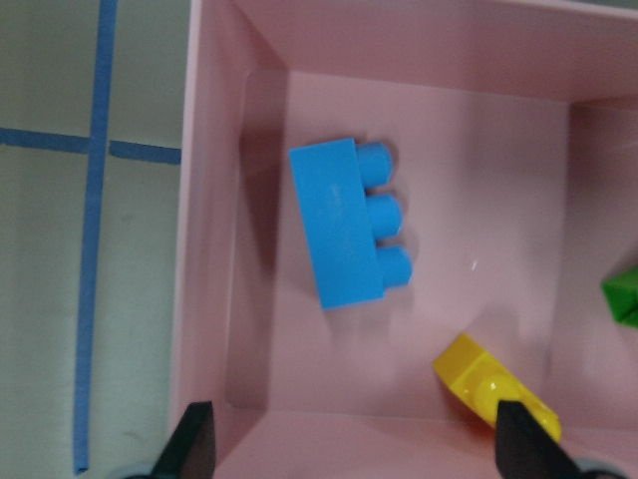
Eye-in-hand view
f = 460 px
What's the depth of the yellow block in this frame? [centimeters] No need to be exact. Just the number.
27
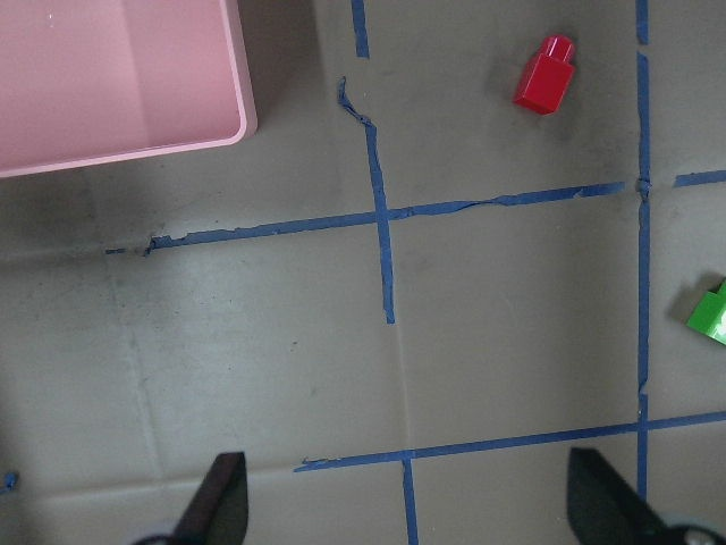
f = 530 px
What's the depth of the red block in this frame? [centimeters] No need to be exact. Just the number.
42
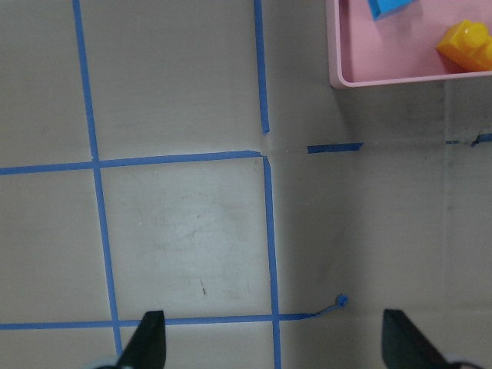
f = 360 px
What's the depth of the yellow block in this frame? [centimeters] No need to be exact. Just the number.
41
